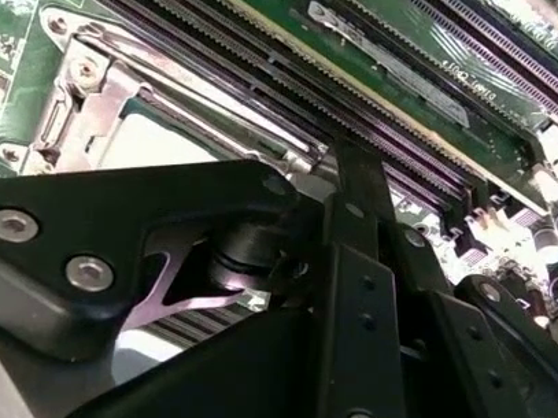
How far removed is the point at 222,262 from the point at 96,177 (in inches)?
1.24

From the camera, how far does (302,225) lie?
0.379 ft

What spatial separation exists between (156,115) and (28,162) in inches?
2.12

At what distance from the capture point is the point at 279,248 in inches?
4.46

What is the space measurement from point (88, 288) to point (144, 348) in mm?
187

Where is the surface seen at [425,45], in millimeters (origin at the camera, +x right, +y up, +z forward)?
(38, 43, 140)

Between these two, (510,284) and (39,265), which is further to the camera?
(510,284)

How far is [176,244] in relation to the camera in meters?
0.099

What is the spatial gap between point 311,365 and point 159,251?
35 mm

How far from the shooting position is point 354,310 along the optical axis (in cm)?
8.4

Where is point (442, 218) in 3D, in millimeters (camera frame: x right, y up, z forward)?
(51, -3, 168)

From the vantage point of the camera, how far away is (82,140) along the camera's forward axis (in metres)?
0.172

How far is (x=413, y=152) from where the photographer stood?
0.520 ft

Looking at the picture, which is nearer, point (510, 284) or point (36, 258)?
point (36, 258)

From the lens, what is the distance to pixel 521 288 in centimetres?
18.6

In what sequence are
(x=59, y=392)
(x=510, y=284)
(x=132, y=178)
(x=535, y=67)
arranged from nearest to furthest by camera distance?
(x=59, y=392) < (x=132, y=178) < (x=535, y=67) < (x=510, y=284)

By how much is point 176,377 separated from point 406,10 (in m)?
0.106

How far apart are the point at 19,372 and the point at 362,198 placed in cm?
8.7

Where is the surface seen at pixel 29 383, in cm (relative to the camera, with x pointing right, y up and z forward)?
(-3.2, -2.2, 7.1)

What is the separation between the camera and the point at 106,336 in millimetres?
76

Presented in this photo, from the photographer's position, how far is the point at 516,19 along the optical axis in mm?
131

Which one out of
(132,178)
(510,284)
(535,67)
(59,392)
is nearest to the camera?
(59,392)

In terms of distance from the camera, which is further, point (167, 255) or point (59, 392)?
point (167, 255)
